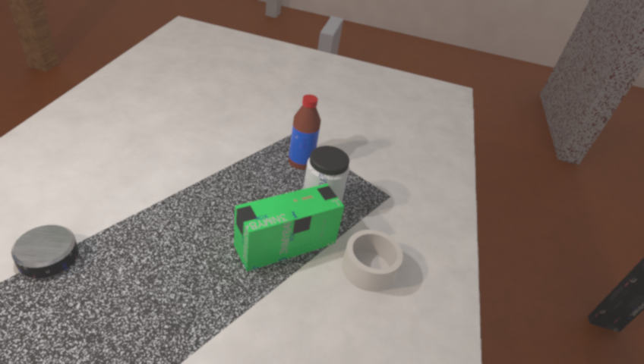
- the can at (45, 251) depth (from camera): 671 millimeters.
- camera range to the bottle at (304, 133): 895 millimeters.
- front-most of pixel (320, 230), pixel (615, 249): Pixel (320, 230).
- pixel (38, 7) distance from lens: 2188 millimeters.
